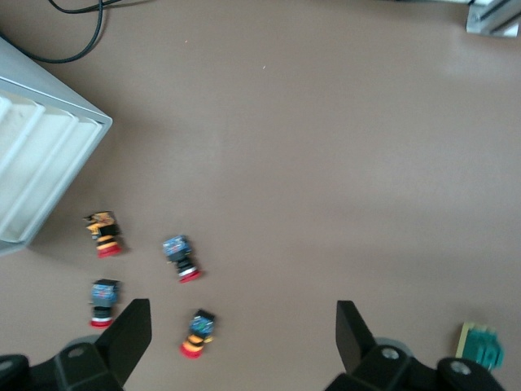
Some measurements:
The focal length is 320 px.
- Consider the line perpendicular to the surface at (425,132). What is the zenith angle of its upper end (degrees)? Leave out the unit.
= 0
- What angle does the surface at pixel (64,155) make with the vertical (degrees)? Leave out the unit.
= 3
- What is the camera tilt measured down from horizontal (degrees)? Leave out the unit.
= 86
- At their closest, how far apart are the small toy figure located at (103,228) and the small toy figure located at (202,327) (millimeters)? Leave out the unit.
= 165
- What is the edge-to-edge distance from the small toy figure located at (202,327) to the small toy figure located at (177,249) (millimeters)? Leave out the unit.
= 55
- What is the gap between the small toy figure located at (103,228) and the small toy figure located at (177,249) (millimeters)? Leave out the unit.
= 66
